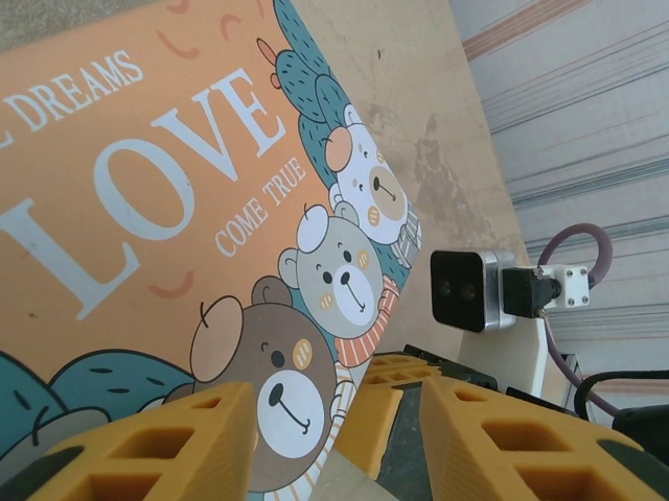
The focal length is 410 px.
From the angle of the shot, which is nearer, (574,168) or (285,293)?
(285,293)

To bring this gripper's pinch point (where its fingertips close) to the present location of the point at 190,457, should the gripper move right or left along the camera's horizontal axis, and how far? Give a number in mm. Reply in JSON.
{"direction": "left", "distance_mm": 23}

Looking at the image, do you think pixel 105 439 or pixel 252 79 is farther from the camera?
pixel 252 79

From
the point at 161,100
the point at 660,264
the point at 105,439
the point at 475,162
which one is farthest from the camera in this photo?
the point at 660,264

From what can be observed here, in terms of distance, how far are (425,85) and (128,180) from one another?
1.205 ft

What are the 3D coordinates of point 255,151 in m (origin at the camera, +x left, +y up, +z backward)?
(0.024, 0.032, -0.131)

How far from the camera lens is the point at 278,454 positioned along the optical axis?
115 millimetres

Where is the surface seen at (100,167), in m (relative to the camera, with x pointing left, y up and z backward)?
(0.054, 0.019, -0.095)

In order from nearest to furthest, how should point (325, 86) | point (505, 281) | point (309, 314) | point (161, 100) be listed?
point (161, 100) → point (309, 314) → point (325, 86) → point (505, 281)

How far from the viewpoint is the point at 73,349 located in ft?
0.275

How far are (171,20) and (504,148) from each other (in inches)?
21.84

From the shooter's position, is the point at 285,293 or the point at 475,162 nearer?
the point at 285,293

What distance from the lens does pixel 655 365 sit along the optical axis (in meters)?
0.560

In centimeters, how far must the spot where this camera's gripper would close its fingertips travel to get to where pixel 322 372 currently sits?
4.1

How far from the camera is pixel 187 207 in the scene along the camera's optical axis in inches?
4.31

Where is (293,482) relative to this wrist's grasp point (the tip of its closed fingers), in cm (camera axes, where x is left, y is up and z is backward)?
(1.3, -3.2, -2.4)

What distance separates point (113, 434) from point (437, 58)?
1.529 feet

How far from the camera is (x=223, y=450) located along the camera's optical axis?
0.071 m

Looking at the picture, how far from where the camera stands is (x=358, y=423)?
0.541ft

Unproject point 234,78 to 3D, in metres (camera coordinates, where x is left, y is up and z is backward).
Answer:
(0.031, 0.055, -0.130)

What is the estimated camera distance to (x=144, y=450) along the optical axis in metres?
0.072

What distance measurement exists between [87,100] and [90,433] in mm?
73

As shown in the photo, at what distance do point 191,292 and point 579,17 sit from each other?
0.584 meters

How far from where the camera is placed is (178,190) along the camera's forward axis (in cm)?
10.9

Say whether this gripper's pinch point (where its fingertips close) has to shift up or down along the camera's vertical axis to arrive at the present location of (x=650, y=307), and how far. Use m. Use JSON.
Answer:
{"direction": "down", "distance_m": 0.041}

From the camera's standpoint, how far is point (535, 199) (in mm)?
580

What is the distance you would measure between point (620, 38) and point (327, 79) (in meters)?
0.489
